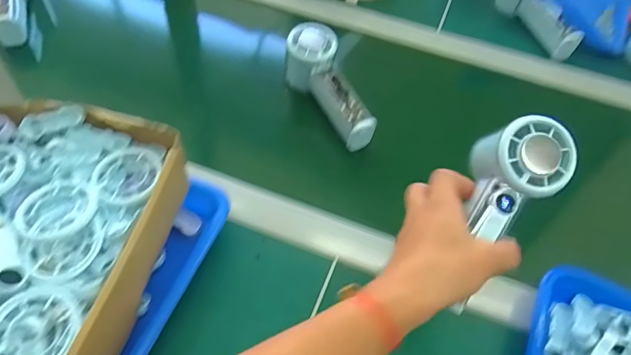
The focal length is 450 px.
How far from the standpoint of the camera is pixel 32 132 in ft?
1.259

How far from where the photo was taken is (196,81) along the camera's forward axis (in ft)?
2.716

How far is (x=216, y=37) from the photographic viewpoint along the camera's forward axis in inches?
30.84

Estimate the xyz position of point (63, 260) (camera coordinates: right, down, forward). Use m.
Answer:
(-0.183, 0.060, 0.329)

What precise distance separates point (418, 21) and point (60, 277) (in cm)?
54.9

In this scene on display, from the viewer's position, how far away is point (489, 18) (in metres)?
0.640

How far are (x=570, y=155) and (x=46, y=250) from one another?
384 mm

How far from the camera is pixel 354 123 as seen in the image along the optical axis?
1.579 feet

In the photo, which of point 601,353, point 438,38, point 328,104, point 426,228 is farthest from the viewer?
point 438,38

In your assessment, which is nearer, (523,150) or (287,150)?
(523,150)

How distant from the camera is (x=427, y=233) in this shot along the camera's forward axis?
302 millimetres

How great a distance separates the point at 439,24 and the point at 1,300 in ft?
1.947

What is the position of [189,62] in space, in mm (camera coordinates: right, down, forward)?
(-224, -205, 804)

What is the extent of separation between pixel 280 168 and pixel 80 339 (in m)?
0.397

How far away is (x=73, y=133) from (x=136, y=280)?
0.142 metres

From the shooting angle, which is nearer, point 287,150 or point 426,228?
point 426,228

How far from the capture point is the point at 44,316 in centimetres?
30.7

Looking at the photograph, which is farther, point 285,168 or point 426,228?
point 285,168

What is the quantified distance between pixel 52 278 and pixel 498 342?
0.351m

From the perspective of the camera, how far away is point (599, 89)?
579mm

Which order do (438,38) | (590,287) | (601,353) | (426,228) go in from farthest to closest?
(438,38), (590,287), (601,353), (426,228)

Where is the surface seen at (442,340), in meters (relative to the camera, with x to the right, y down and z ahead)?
(0.109, 0.139, 0.387)

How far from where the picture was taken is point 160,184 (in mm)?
340
